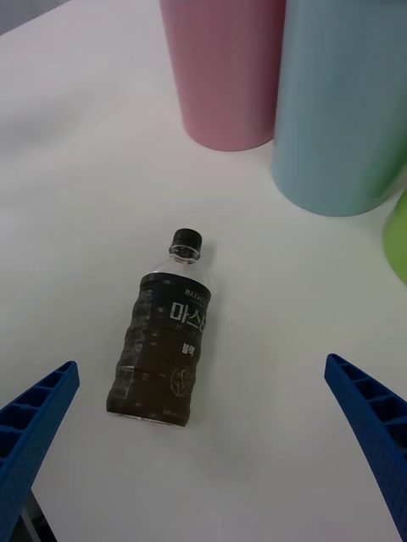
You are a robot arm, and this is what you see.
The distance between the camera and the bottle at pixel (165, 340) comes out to 269 mm.
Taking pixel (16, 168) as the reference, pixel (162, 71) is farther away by 75 mm.
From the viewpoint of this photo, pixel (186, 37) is 337 mm away.
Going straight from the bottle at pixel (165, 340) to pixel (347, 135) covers 235 mm.
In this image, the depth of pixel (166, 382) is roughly 256 mm.
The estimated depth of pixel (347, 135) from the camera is 289 mm.
